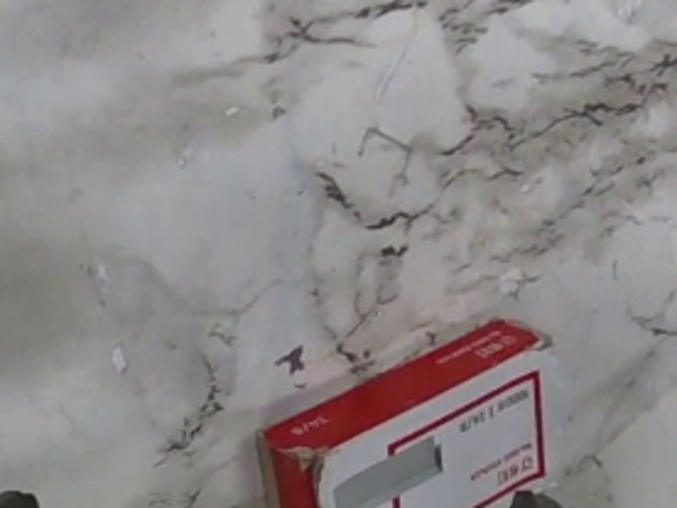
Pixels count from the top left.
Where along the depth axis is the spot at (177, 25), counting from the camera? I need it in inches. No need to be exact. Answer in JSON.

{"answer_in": 7}

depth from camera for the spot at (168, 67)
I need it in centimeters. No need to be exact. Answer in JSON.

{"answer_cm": 18}

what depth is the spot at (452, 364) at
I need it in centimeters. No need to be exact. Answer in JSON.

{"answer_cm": 23}

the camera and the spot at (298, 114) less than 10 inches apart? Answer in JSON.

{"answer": true}

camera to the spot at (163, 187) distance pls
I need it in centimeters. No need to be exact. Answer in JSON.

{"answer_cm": 18}

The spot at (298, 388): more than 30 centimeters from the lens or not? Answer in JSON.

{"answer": false}

